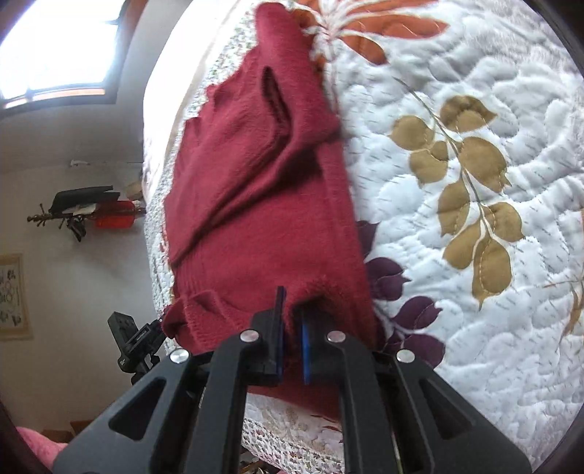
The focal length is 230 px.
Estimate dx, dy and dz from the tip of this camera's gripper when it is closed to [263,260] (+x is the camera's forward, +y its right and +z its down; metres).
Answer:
(0.056, -0.026, -0.019)

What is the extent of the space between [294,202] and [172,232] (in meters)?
0.36

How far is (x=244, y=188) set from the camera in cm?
20.4

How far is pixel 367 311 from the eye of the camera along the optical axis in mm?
106

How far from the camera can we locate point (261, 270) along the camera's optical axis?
18.5 cm

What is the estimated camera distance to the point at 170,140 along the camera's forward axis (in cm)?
49.5

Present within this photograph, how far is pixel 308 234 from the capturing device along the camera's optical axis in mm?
144

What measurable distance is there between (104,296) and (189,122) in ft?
6.82

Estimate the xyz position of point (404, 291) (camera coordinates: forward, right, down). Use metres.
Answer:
(0.097, 0.054, 0.025)

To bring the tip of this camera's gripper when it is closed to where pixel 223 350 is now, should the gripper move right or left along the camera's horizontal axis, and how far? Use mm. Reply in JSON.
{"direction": "left", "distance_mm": 25}

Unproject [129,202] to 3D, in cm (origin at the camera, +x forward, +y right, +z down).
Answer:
(172.7, -158.7, -35.5)

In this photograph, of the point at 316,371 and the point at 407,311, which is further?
the point at 407,311

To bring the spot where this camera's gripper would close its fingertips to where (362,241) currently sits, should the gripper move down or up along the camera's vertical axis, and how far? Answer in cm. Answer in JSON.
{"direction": "up", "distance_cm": 3.5}

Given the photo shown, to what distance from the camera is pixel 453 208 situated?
0.260 feet

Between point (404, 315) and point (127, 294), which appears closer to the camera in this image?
point (404, 315)

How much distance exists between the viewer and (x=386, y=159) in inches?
3.96

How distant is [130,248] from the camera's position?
71.63 inches

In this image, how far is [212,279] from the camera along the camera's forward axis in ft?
0.87

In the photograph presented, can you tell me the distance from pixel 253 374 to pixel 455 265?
9.1cm

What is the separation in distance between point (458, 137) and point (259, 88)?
0.508ft

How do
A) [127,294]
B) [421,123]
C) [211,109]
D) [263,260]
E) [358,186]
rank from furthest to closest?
[127,294] → [211,109] → [263,260] → [358,186] → [421,123]

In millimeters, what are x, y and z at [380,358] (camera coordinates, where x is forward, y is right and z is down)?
(73, 33, 46)

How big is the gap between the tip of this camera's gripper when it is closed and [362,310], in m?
0.04

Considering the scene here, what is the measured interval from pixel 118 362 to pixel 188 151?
0.43 meters

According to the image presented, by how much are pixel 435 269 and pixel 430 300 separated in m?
0.01

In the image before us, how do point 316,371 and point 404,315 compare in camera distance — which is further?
point 404,315

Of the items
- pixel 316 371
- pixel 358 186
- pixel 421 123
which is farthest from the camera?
pixel 358 186
